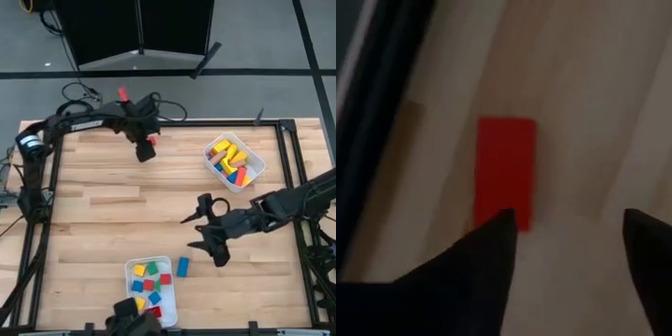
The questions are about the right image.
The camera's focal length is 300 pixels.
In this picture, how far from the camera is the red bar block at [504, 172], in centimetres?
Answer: 15.9 centimetres
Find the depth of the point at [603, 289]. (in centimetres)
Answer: 16.5 centimetres
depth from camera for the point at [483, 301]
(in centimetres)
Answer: 6.8 centimetres
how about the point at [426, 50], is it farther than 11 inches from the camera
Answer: no
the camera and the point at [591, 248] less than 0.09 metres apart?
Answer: no
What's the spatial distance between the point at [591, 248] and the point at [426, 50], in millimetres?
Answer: 148 millimetres
